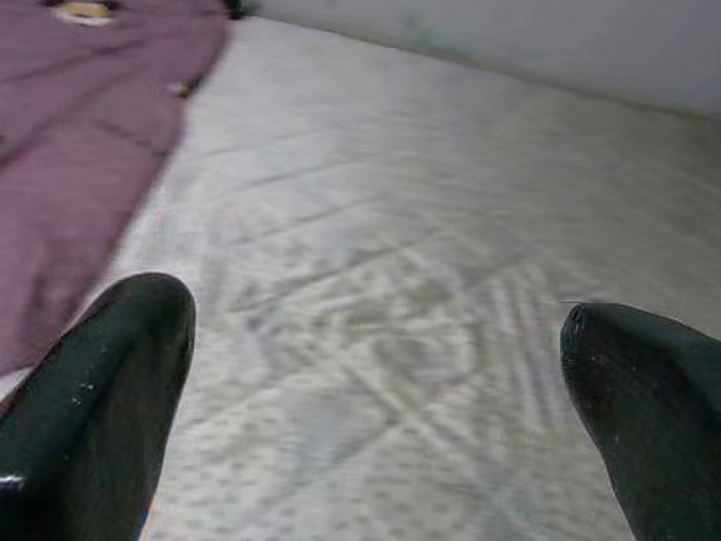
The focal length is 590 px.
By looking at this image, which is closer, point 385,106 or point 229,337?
point 229,337

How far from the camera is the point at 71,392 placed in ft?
0.207

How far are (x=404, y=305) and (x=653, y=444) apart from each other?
57.2cm

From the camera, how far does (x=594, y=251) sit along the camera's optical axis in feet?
2.734

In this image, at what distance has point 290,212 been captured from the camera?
732mm

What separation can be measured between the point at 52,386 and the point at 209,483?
16.13 inches

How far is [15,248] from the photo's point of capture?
52.5 centimetres

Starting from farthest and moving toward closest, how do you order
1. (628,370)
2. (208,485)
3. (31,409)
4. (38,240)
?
(38,240) → (208,485) → (628,370) → (31,409)

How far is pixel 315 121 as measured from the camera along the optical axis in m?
0.939

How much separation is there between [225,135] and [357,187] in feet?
0.679

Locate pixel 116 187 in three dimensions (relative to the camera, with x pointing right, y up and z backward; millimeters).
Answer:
(-277, 93, -659)

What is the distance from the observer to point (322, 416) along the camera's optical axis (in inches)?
19.98

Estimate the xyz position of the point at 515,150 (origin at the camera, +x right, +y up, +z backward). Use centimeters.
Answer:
(26.8, 20.8, -103.3)

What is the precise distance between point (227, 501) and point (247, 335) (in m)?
0.170

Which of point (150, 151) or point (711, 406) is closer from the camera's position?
point (711, 406)

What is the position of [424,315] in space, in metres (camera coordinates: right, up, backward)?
(0.068, -0.049, -0.643)

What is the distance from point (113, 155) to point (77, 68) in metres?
0.243

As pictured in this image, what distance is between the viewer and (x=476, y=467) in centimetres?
50.4

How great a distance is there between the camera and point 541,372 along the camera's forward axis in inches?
24.27

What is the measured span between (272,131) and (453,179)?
0.282m

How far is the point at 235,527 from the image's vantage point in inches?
16.40

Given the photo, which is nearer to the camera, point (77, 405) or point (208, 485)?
point (77, 405)

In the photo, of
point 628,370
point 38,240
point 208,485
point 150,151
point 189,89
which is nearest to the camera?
point 628,370
